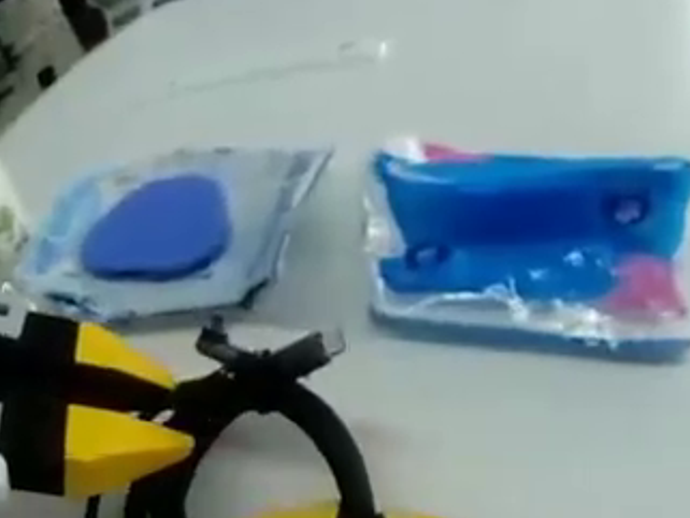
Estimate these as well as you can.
> At what distance from the camera does the spot at [605, 381] appear? [cm] No need to be exact.
14 cm
> Distance between the spot at [420, 297] and the spot at [387, 198] please
[cm] No need to be exact.
4 cm
> Determine the distance from the spot at [605, 381] to the spot at [97, 274]. [cm] No need to be exact.
26 cm
> In three-dimensional space, how far apart are the spot at [319, 304] and the spot at [553, 360]? [cm] No need to be exact.
10 cm
> Need the camera-distance difference: the spot at [97, 274] minus the spot at [319, 304]. [cm] No need to be exact.
5 cm
